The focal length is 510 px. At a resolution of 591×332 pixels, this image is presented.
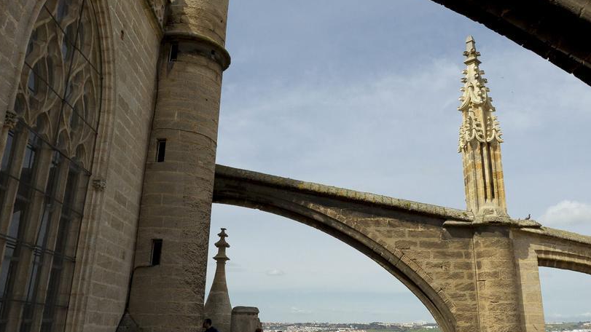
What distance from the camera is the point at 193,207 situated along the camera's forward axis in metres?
7.93

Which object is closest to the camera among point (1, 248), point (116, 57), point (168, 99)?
point (1, 248)

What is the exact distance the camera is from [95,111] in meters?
6.33

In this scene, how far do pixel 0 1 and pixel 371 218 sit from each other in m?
7.14

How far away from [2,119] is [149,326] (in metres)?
3.96

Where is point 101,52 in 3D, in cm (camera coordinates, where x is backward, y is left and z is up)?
(-638, 236, 139)

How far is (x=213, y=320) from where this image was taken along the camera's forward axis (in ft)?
30.3

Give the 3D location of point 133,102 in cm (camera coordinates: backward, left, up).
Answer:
(-737, 228, 91)

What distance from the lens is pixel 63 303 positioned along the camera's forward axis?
5629 mm

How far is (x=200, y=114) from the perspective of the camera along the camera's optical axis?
8.45 metres

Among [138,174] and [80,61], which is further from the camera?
[138,174]

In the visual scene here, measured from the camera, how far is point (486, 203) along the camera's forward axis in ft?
31.4

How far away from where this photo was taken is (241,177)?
975cm

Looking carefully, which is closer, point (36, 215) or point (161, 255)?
point (36, 215)

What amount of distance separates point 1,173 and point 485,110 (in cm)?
890

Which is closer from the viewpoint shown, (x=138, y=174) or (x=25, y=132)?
(x=25, y=132)

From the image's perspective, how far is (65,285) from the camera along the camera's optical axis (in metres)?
5.67

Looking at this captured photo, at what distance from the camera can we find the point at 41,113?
517cm

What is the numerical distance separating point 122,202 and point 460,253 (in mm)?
6069

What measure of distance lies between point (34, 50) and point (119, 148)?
2.03 metres

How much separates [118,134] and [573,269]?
28.8ft

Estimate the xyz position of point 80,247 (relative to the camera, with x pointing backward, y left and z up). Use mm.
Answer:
(-5898, 2397, -918)

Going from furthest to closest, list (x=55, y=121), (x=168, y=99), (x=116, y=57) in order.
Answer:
(x=168, y=99)
(x=116, y=57)
(x=55, y=121)
